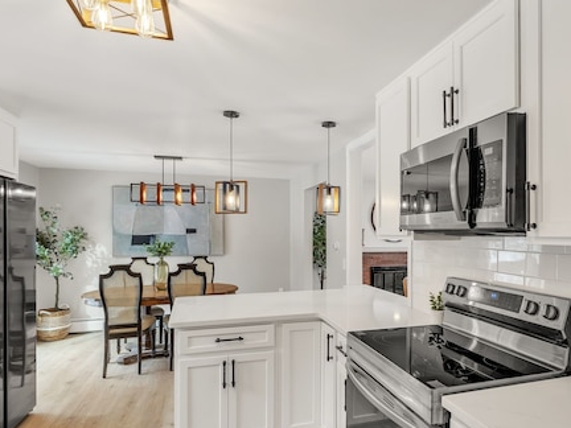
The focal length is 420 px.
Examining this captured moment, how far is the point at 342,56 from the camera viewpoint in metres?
2.19

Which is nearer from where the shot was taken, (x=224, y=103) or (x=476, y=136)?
(x=476, y=136)

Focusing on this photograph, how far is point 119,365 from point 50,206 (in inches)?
110

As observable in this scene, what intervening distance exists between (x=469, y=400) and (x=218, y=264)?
577 centimetres

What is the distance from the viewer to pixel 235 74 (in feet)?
8.24

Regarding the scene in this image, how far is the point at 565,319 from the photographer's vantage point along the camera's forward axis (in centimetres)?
138

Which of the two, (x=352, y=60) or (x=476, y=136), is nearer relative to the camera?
(x=476, y=136)

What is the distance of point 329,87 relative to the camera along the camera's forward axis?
2.66 metres

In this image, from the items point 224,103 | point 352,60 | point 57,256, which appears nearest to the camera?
point 352,60

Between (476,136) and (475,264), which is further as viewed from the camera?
(475,264)

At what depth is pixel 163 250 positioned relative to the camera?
535cm

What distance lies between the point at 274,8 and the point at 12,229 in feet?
7.96

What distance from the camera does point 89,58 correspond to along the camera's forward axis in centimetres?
238

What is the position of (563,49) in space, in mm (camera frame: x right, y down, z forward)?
(832, -493, 1175)

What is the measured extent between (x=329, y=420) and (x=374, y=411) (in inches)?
33.3

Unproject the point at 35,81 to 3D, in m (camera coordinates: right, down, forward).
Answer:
(-1.47, -0.78, 2.75)

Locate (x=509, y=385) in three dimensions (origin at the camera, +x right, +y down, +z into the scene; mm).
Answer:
(744, 569, 1289)

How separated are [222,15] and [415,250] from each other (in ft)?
5.59

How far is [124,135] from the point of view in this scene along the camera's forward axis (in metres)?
4.21

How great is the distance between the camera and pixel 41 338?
18.5ft

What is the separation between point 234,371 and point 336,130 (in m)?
2.22

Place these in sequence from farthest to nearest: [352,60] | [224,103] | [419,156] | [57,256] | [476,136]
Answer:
[57,256] → [224,103] → [352,60] → [419,156] → [476,136]

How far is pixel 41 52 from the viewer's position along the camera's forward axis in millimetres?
2320
